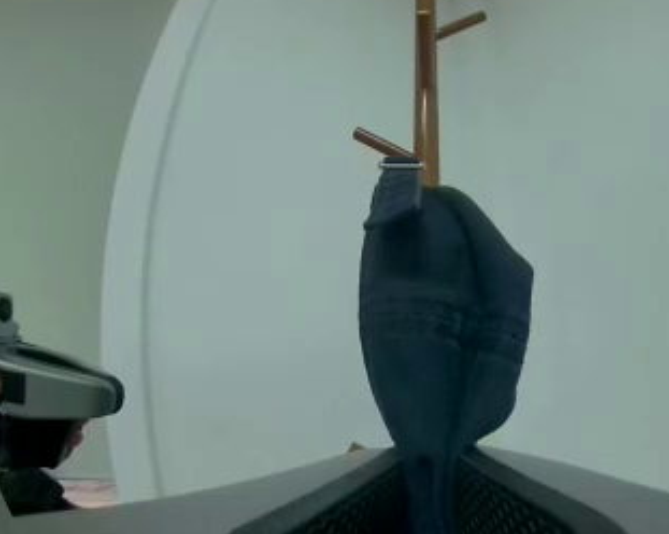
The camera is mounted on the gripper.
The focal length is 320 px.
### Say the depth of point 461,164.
Around 94.7cm.

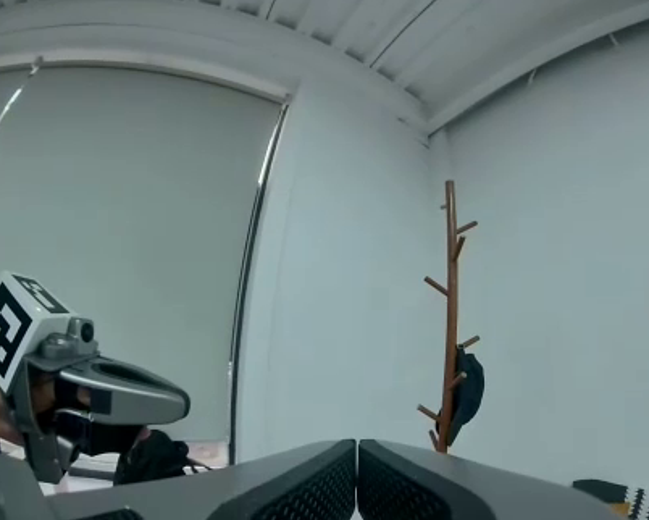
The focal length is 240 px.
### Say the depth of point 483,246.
Around 108.5cm.

